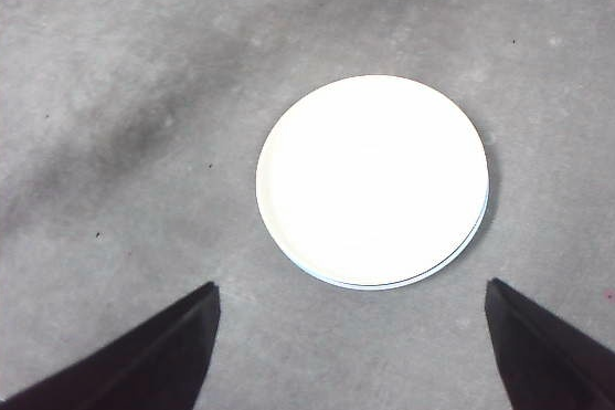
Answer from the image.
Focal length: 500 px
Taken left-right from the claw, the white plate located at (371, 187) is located 0.018 metres right.
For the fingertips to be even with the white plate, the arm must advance 0.319 metres.
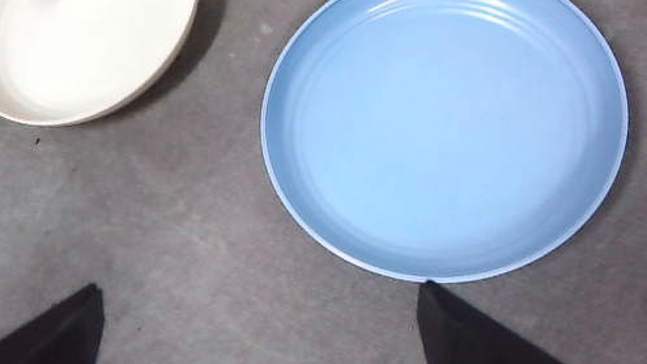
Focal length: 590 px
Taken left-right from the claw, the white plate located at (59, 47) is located 0.157 metres left.
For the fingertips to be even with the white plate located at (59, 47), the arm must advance 0.360 metres.
